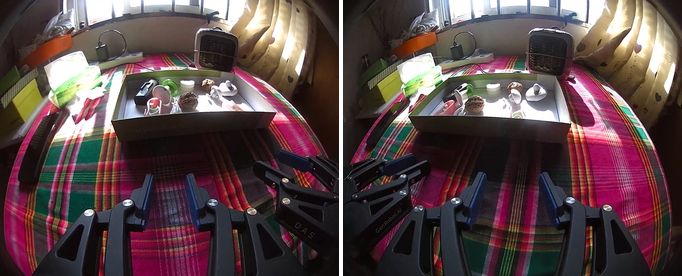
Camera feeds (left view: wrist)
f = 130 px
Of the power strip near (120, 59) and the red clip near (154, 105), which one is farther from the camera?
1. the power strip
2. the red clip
1. the power strip

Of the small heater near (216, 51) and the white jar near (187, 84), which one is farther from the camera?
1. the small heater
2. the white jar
1. the small heater

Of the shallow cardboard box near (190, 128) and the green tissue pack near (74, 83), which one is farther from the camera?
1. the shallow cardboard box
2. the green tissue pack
2. the green tissue pack

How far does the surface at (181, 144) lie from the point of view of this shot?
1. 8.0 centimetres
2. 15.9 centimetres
2. 15.9 centimetres

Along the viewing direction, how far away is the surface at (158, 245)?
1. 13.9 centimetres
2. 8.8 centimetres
2. 8.8 centimetres

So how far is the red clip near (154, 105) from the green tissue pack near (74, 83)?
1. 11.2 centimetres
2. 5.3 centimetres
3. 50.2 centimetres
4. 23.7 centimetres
4. 23.7 centimetres

